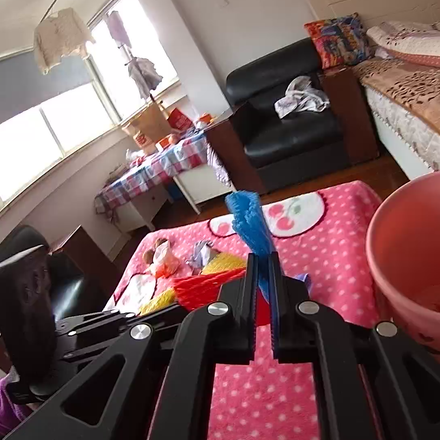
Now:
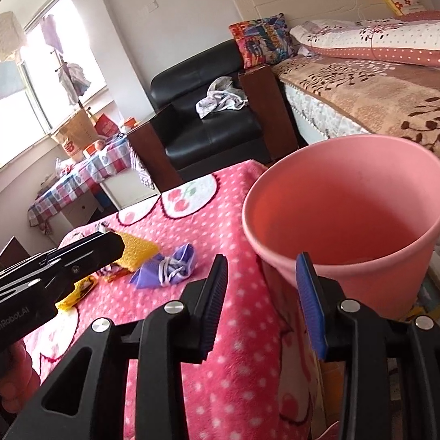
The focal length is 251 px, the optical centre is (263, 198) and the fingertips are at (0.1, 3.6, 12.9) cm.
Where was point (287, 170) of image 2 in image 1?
[404, 200]
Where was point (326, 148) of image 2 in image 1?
[438, 180]
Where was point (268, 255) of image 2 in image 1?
[391, 294]
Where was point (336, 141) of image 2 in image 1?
out of view
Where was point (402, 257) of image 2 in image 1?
out of view
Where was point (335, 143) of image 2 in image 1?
out of view
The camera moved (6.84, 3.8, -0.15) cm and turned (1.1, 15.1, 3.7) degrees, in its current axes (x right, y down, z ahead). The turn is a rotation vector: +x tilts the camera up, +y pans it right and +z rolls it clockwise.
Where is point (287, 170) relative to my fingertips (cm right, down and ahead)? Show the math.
Same point in image 1: (404, 200)
Lens distortion: too large to triangulate
Depth by eye ≈ 33.2 cm
Right of the camera = (x − centre x) × depth / focal length = (287 − 263) × 33.2 / 251 = 3.2 cm
Down from the camera = (y − centre y) × depth / focal length = (170 − 198) × 33.2 / 251 = -3.7 cm
From the fingertips = (right, down, depth) − fingertips = (3.2, -3.7, 33.2) − (0.1, 3.6, 12.9) = (3.1, -7.3, 20.3) cm
Between the fingers? no
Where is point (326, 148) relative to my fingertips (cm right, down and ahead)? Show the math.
Same point in image 1: (438, 180)
Lens distortion: too large to triangulate
Depth by eye ≈ 33.5 cm
Right of the camera ≈ 8.7 cm
Down from the camera ≈ -6.9 cm
From the fingertips = (right, down, depth) − fingertips = (8.7, -6.9, 33.5) − (0.1, 3.6, 12.9) = (8.6, -10.5, 20.6) cm
Between the fingers? no
